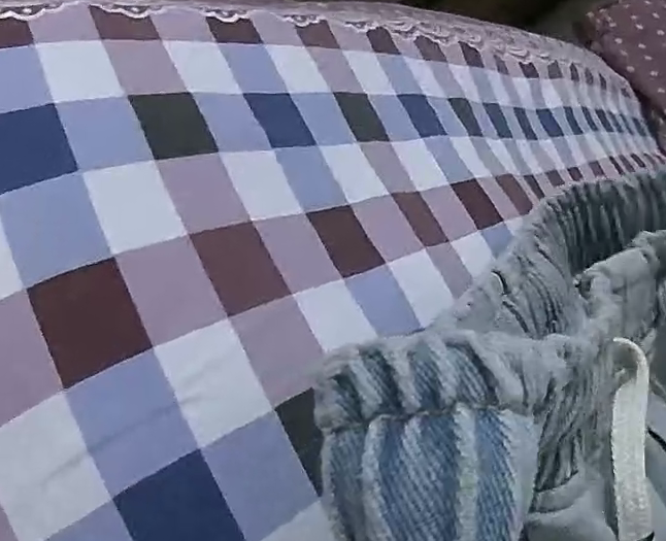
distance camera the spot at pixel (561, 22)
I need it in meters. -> 1.174 m.
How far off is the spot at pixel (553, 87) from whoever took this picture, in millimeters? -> 470 mm.
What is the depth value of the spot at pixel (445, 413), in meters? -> 0.083 m.
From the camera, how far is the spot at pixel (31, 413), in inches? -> 4.9 in.
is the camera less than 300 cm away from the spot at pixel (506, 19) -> Yes.
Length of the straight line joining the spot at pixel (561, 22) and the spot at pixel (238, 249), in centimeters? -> 122.0 cm.
